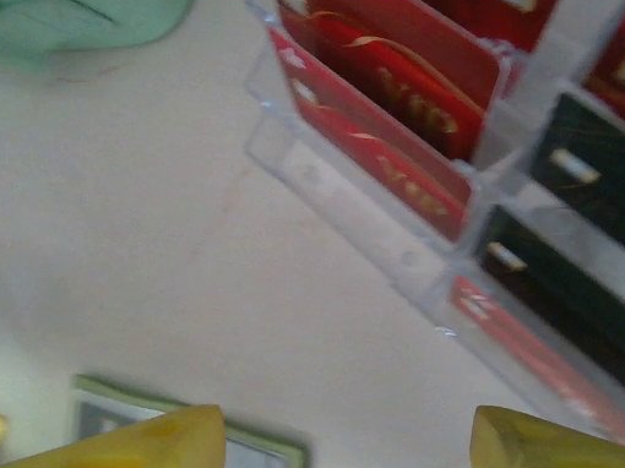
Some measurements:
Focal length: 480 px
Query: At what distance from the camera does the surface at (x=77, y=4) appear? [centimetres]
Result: It's roughly 23.3 centimetres from the lens.
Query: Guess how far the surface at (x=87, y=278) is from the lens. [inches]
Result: Roughly 11.8 inches from the viewpoint.
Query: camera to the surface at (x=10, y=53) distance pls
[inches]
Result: The depth is 10.2 inches.
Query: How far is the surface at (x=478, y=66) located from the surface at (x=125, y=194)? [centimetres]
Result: Around 22.9 centimetres, point to point.
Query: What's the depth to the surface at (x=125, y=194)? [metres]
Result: Around 0.285 metres.
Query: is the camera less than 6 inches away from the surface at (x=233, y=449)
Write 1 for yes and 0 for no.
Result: 0
